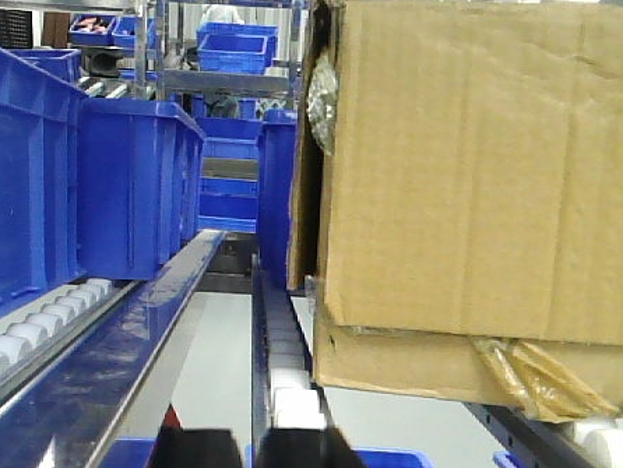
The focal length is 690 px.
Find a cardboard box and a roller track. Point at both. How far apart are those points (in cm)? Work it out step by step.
Cardboard box: at (500, 187), depth ≈ 33.1 cm
Roller track: at (13, 347), depth ≈ 42.4 cm
Difference across the image ≈ 27.5 cm
Depth difference = 42.4 - 33.1 = 9.3 cm
Distance = √(difference across the image² + depth difference²) = √(27.5² + 9.3²) = 29.0 cm
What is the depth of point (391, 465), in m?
1.17
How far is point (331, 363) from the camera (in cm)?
36.6
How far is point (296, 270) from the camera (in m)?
0.42
